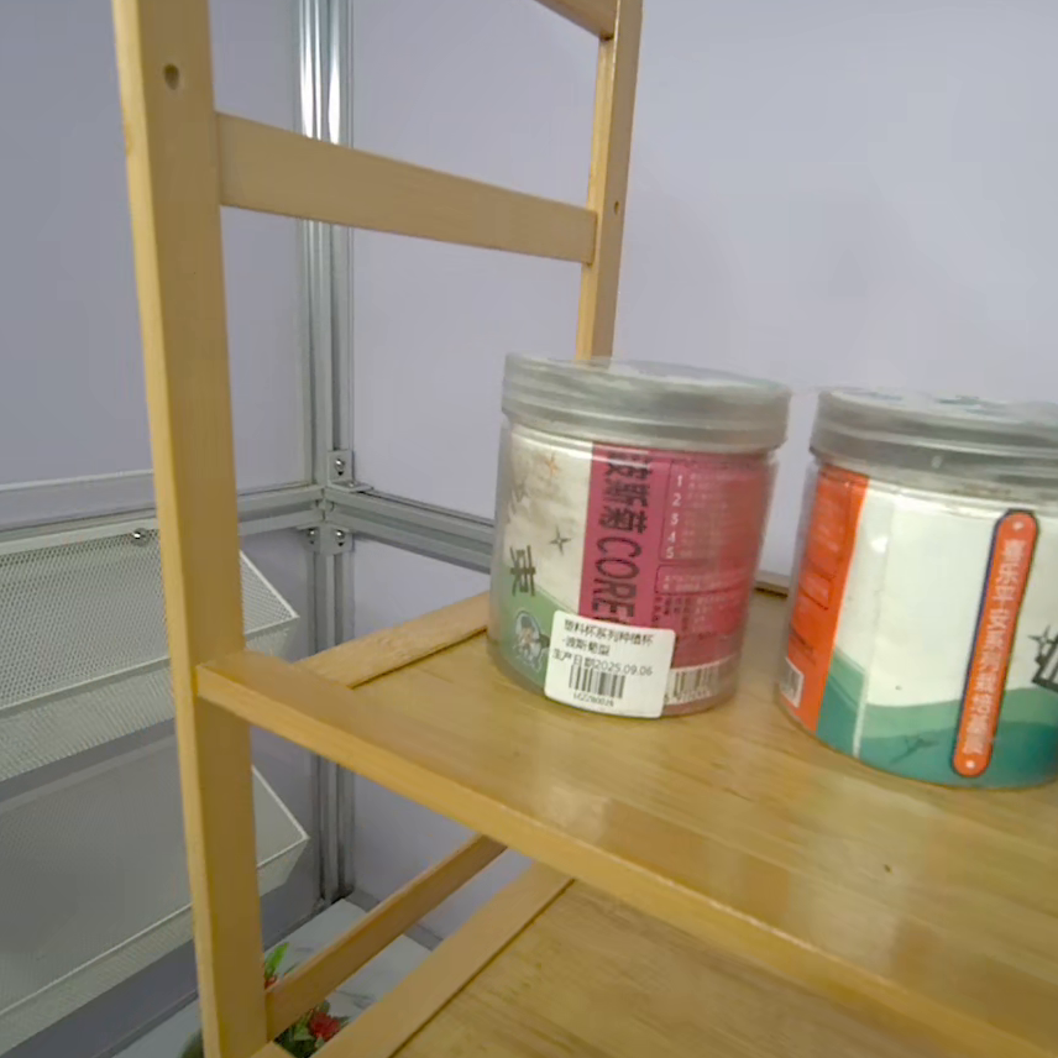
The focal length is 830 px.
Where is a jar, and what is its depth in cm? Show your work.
Position in the image: (638, 446)
Opposite edges: (616, 713), (648, 364)
Apparent span = sqrt((648 - 616)^2 + (713 - 364)^2) = 350 px
Actual span ≈ 8.8 cm
Depth = focal length * actual span / apparent span = 830 * 8.8 / 350 = 20.9 cm
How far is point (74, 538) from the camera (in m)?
0.57
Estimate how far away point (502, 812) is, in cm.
18.2
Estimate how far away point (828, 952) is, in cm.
14.7
